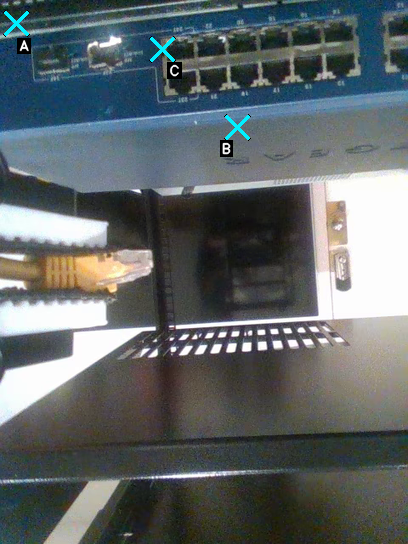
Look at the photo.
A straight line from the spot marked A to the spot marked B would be 115 millimetres long.
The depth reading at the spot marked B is 267 millimetres.
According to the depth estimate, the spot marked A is 241 millimetres from the camera.
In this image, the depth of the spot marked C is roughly 242 millimetres.
